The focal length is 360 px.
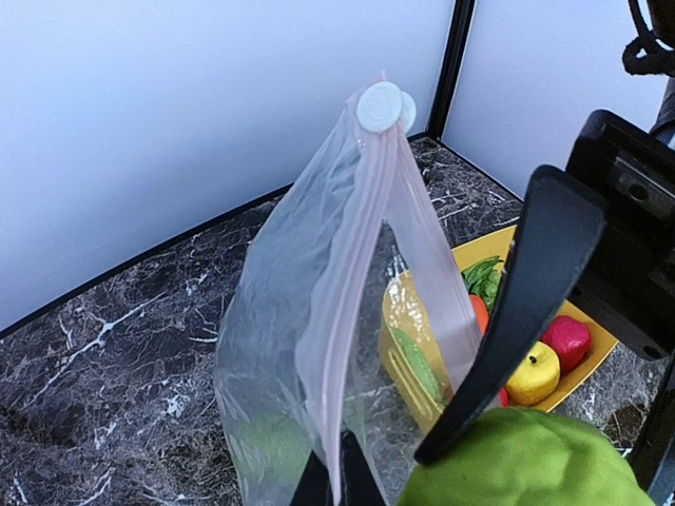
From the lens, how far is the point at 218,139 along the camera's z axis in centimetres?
51.9

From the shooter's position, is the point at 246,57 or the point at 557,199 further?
the point at 246,57

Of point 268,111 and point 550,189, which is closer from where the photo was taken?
point 550,189

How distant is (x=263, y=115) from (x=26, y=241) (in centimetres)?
41.5

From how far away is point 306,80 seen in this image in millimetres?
545

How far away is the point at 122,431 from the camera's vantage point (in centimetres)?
35.6

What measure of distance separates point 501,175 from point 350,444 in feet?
2.65

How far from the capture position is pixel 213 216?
608mm

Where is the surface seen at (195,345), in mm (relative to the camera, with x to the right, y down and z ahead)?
(-173, 118, 441)

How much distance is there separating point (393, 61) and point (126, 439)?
0.76 metres

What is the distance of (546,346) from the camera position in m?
0.38

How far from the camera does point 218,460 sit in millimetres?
350

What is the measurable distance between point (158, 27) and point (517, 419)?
49.3 centimetres

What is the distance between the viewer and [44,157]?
0.35 metres

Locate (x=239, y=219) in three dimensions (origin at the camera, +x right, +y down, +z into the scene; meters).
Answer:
(-0.147, -0.057, 0.587)

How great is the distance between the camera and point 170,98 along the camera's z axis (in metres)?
0.43

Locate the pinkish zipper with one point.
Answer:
(343, 304)

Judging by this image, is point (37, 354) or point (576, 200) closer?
point (576, 200)
